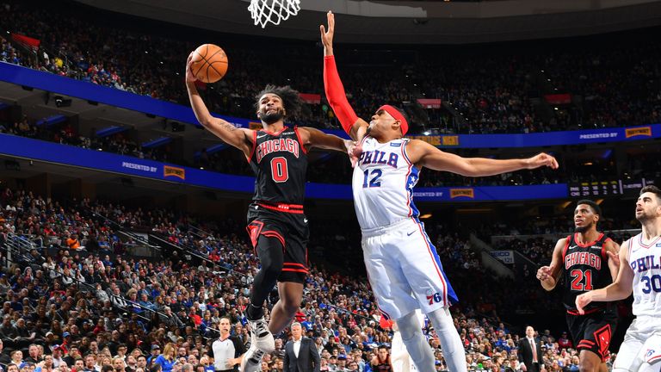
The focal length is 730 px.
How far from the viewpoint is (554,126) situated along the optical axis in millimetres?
38500

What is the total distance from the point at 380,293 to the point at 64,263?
1493 centimetres

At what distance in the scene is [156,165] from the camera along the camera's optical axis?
1218 inches

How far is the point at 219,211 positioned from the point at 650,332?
33055 mm

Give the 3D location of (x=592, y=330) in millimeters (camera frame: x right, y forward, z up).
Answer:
(3002, 8406, -1651)

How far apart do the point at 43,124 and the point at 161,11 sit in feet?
32.7

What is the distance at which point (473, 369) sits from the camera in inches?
778

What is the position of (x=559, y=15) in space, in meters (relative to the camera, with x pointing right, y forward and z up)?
(12.57, 40.22, 9.36)

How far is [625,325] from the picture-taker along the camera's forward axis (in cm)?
3253

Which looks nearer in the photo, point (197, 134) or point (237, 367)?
point (237, 367)

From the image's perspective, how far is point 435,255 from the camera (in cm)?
643

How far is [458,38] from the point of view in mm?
43344

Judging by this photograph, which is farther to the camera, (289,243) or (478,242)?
(478,242)

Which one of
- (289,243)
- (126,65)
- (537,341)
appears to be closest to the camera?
(289,243)

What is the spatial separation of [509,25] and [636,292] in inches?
1446

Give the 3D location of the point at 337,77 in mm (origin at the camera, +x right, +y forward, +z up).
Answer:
(76, 7594, 1118)

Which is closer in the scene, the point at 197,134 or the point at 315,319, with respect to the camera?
the point at 315,319

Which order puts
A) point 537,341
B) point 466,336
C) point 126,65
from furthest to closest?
point 126,65, point 466,336, point 537,341

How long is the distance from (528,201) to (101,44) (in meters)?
23.3

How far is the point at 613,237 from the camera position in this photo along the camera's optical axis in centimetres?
3638

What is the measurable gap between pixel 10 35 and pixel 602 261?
25327 millimetres

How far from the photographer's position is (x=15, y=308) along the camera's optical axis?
54.2 feet

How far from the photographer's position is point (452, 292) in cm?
621
